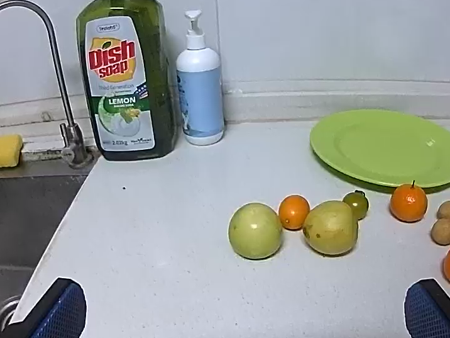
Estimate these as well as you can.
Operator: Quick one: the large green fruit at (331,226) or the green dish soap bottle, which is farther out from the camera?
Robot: the green dish soap bottle
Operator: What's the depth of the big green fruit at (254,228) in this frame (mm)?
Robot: 334 millimetres
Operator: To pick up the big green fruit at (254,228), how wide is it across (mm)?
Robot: 48 millimetres
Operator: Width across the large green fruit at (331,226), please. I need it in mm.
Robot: 49 millimetres
